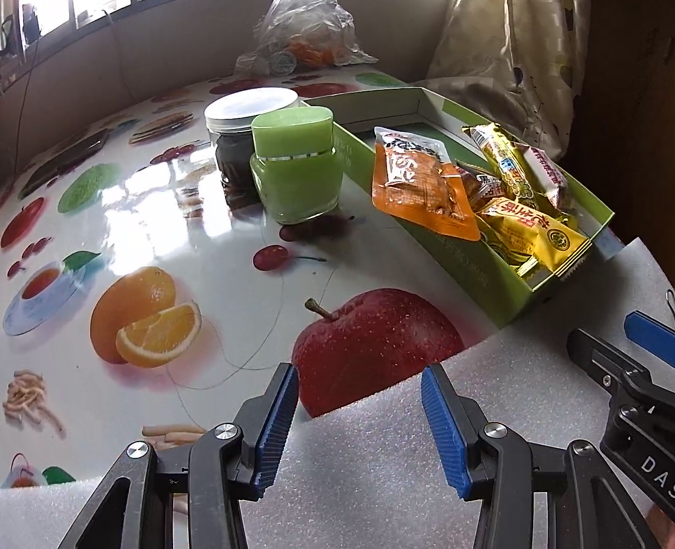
| front-most of the surface at 312,216, the green jar at 294,166 | green jar at 294,166 |
| lens-to-fruit-print desk at 107,236 distance (centimetres) | 19.3 |
| depth at the surface at 514,463 (centimetres) | 5.5 |
| the surface at 505,266 vs the surface at 464,115 nearer | surface at 505,266 |
